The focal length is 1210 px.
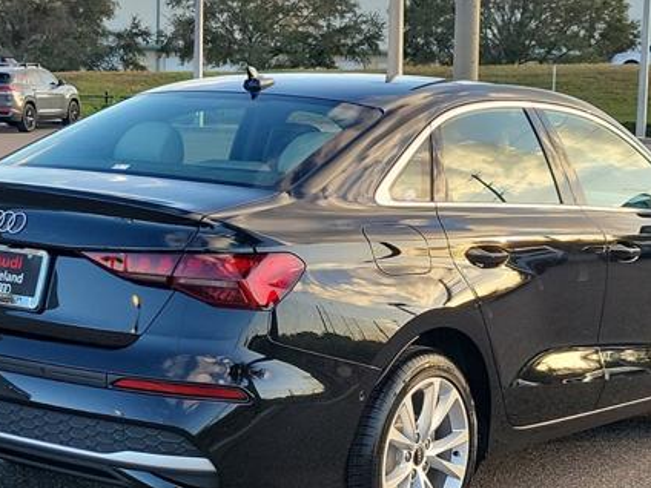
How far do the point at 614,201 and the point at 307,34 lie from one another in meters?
63.5

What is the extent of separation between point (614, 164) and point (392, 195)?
5.34 ft

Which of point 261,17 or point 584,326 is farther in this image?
point 261,17

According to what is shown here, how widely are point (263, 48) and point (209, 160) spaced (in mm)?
62857

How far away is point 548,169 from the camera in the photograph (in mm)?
5183

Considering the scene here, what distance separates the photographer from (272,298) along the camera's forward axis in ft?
12.4

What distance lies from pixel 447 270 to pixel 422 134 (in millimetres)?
596

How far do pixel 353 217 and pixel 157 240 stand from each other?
29.6 inches

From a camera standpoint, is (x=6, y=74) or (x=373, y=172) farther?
(x=6, y=74)

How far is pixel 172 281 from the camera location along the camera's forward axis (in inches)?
147

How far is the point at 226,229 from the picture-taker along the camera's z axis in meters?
3.79

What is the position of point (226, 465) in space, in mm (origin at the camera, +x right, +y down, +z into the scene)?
(-308, 689, 3749)

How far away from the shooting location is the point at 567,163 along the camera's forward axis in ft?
17.4

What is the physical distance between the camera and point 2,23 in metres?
69.8

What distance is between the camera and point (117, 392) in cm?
373

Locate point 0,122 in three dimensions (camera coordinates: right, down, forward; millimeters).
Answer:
(-8859, -3327, 33259)

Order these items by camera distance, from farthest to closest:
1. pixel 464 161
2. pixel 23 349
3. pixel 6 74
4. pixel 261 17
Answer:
1. pixel 261 17
2. pixel 6 74
3. pixel 464 161
4. pixel 23 349

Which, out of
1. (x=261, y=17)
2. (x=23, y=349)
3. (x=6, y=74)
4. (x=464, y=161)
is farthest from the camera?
(x=261, y=17)

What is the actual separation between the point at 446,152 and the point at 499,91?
603 mm

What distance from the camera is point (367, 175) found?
172 inches

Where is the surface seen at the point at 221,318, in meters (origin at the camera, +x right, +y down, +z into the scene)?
(-0.32, 0.23, 3.72)

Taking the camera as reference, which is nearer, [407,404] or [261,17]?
[407,404]

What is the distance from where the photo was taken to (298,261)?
389cm
